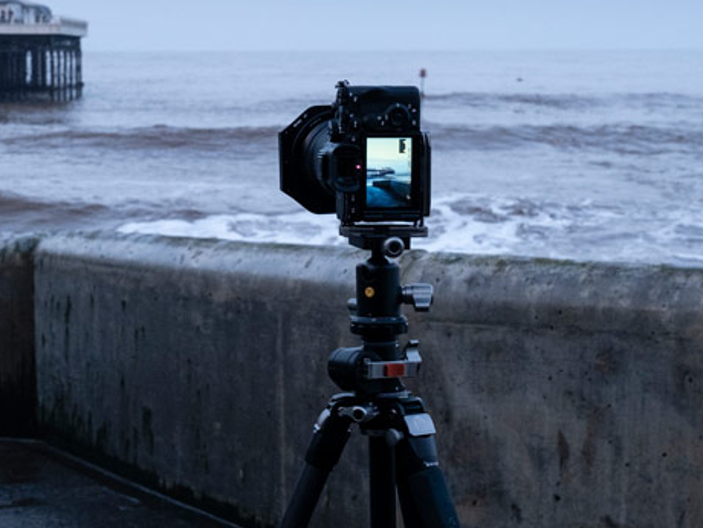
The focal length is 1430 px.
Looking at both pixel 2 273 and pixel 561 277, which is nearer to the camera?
pixel 561 277

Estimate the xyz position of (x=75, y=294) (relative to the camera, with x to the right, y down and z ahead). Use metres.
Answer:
(-0.85, 0.09, 4.38)

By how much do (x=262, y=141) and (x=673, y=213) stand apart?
24.7m

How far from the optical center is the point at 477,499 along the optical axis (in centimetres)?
329

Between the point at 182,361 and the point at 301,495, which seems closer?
the point at 301,495

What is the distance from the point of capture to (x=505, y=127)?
174 feet

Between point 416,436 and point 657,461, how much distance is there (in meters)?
1.10

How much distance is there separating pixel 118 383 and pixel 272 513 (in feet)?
2.58

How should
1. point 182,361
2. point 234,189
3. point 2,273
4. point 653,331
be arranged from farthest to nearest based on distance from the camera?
point 234,189
point 2,273
point 182,361
point 653,331

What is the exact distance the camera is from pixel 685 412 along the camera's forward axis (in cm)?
306

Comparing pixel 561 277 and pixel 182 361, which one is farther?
pixel 182 361

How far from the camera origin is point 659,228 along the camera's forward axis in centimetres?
2365

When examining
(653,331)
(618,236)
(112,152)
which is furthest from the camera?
(112,152)

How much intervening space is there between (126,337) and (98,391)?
27 centimetres

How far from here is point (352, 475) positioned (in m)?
3.50

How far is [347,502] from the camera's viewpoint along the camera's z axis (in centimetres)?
350

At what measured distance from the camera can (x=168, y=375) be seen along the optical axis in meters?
4.03

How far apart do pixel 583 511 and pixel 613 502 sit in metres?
0.07

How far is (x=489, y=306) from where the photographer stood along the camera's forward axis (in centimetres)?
324

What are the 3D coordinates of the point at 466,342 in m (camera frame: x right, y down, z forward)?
(0.26, 0.18, 3.27)

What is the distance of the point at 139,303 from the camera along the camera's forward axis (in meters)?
4.08

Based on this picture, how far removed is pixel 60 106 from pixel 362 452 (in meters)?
73.3

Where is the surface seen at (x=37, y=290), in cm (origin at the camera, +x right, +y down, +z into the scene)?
(-102, 8, 459)
